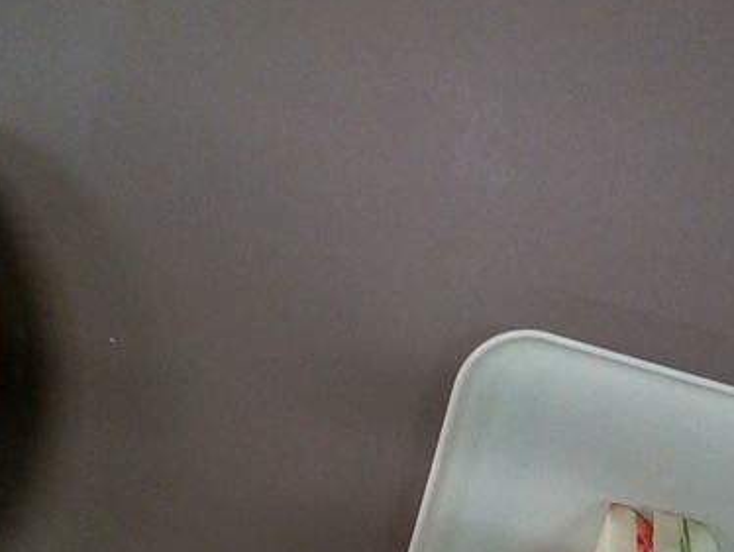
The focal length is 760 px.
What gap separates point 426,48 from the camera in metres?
0.342

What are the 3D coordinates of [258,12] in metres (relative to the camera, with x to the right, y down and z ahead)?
(-0.048, -0.119, 0.362)

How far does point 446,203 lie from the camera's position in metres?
0.342

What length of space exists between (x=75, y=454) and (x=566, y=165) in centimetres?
27.8

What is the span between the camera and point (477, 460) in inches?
13.30

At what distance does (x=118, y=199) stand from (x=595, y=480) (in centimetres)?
26.0

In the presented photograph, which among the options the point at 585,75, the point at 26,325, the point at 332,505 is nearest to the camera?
the point at 585,75

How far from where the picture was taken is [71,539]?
0.398 m

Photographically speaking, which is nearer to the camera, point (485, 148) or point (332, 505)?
point (485, 148)

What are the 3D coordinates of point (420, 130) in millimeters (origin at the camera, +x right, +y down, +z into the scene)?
(25, -64, 344)

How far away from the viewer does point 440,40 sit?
34.0 cm

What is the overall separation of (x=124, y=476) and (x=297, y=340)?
0.377 ft

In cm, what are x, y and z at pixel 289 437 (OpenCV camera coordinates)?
(-3.6, 7.7, 36.5)

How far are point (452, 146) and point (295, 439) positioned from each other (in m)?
0.155

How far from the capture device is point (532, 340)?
0.329 m

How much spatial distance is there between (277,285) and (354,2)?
5.18 inches

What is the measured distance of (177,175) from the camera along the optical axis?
376 mm

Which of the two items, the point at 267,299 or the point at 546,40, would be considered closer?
the point at 546,40

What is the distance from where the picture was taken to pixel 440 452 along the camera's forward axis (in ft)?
1.114

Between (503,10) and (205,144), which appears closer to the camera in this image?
(503,10)

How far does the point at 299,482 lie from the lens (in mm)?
365

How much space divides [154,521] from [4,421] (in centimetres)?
9.3

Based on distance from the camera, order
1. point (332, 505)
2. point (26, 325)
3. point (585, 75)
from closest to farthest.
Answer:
point (585, 75)
point (332, 505)
point (26, 325)
